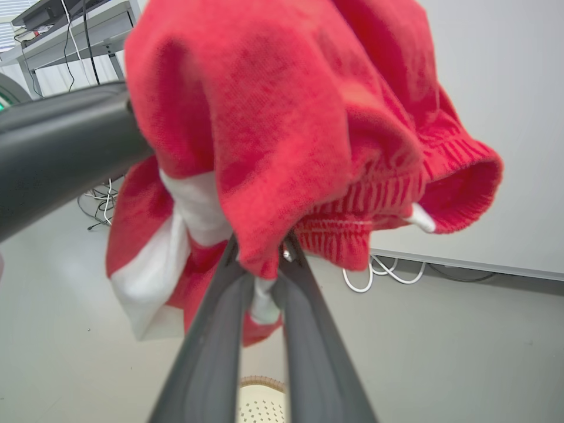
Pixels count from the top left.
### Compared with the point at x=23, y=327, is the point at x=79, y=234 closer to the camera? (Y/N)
N

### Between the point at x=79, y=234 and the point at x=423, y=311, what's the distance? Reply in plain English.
About 137.6 cm, straight-line.

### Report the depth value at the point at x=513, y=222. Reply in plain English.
Close to 56.3 cm.

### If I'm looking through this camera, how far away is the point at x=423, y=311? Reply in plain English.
It's roughly 65.2 cm from the lens.

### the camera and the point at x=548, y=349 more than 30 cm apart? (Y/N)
Y

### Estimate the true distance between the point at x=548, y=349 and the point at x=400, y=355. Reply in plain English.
Best guess: 26.8 cm.

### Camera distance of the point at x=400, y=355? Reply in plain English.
Somewhere near 57.7 cm.

